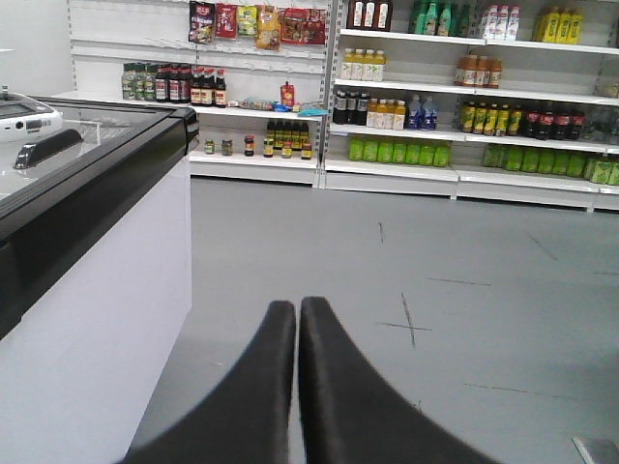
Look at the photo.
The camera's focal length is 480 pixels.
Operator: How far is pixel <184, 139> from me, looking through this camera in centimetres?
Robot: about 98 centimeters
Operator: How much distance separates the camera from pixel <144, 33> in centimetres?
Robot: about 326 centimeters
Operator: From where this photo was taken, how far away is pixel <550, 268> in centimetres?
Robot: about 235 centimeters
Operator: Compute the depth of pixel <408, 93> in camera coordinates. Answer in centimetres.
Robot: about 325 centimeters
